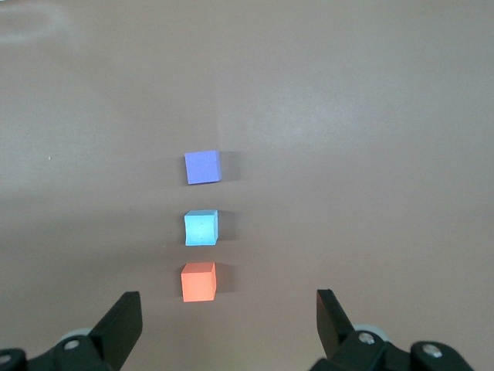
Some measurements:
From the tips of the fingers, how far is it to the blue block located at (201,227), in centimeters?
about 43.8 cm
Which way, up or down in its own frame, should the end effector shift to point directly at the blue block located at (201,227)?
down
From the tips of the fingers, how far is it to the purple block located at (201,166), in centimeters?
about 43.2 cm
